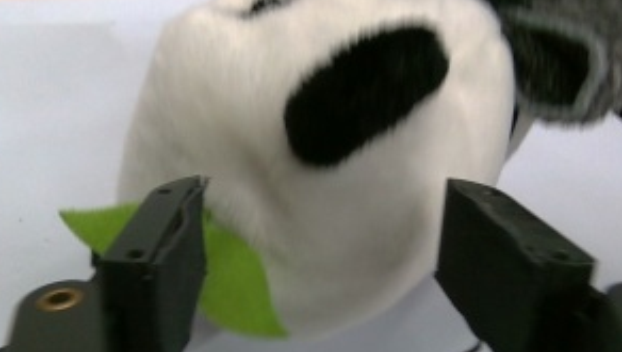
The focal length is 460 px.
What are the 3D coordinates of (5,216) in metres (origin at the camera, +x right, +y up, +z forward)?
(-0.131, -0.017, 0.189)

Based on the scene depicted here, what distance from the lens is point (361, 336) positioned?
0.21m

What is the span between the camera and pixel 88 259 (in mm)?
190

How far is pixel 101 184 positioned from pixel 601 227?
0.35 meters

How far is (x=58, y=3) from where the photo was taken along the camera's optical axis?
30.3cm

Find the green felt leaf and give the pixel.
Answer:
(243, 289)

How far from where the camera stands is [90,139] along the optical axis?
0.767ft

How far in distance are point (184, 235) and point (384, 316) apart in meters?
0.17

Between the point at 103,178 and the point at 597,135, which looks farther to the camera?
the point at 597,135

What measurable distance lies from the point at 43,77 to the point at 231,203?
20.4 cm

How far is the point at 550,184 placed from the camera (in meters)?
0.37

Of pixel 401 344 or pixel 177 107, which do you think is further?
pixel 401 344

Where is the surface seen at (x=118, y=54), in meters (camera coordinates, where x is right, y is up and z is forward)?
(-0.123, 0.077, 0.289)

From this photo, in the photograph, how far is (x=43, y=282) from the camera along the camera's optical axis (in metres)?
0.18

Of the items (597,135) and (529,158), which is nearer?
(529,158)

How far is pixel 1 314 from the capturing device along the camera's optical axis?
0.16m

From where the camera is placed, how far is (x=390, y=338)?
0.718 feet
